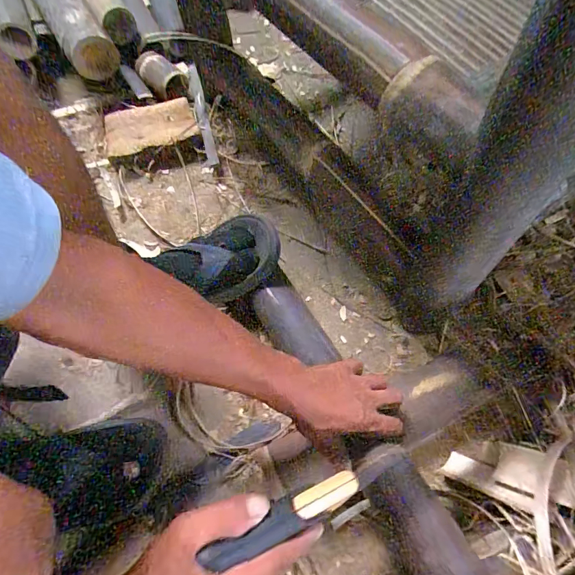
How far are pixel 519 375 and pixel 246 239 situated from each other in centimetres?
42.3

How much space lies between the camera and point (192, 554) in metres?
0.289

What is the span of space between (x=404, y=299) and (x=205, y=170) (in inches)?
16.70

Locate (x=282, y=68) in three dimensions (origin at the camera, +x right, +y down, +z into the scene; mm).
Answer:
(-10, -471, 829)

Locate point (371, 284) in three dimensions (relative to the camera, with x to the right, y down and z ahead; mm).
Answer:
(133, -6, 619)

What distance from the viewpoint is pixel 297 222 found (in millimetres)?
672

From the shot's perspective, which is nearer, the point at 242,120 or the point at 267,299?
the point at 267,299

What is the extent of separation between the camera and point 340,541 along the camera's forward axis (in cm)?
49.5

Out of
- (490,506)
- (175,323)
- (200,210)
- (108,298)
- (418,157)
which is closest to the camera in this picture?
(108,298)

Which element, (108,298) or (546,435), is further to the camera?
(546,435)

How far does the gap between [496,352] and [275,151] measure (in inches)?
19.47

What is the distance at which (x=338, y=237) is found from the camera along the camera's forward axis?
65.1 cm

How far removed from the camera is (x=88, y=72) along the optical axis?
0.831 meters

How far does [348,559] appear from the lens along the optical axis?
489 millimetres

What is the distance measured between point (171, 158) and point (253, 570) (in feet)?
2.136

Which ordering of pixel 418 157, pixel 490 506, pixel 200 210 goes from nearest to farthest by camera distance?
pixel 490 506
pixel 418 157
pixel 200 210

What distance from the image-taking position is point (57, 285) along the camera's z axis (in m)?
0.280

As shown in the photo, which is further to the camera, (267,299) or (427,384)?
(267,299)

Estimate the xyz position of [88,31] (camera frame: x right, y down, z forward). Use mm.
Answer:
(-374, -484, 738)

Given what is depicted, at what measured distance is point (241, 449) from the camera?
0.527 m

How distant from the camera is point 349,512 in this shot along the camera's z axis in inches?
19.70

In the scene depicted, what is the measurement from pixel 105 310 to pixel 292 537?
226mm

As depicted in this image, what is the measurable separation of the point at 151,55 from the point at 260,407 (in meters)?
0.674
